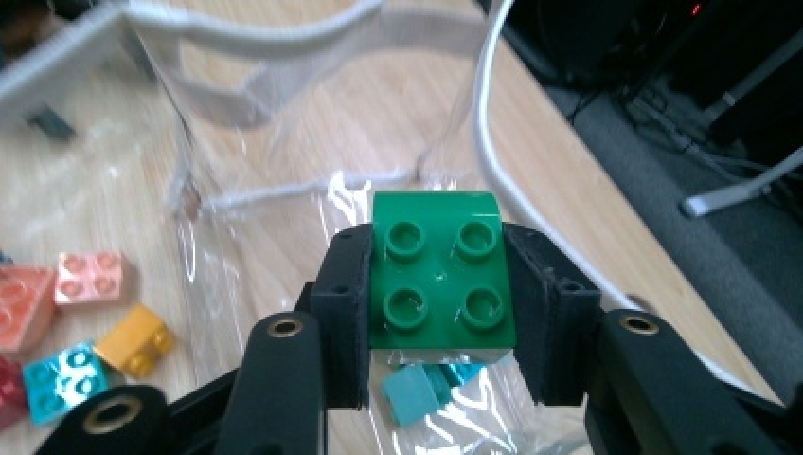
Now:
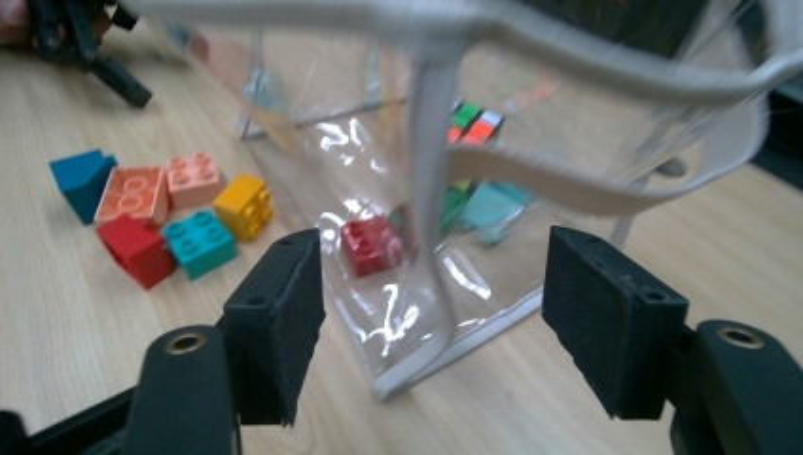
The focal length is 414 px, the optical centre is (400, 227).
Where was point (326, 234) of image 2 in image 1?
hidden
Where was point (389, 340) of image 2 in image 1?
out of view
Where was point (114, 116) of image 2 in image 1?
[28, 149]
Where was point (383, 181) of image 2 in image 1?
hidden
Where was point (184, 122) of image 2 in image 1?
[114, 174]
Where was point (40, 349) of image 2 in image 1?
out of view
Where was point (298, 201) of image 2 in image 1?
[212, 324]
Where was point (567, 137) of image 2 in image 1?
hidden
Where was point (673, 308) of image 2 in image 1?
on the gripper
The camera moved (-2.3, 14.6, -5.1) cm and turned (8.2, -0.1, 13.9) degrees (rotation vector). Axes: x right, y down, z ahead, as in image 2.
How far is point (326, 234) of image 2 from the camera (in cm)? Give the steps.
Match in image 1: hidden, so can't triangulate
Estimated depth ≈ 28.8 cm
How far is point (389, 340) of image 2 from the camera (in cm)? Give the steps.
Match in image 1: out of view, so can't triangulate
Estimated depth ≈ 24.2 cm
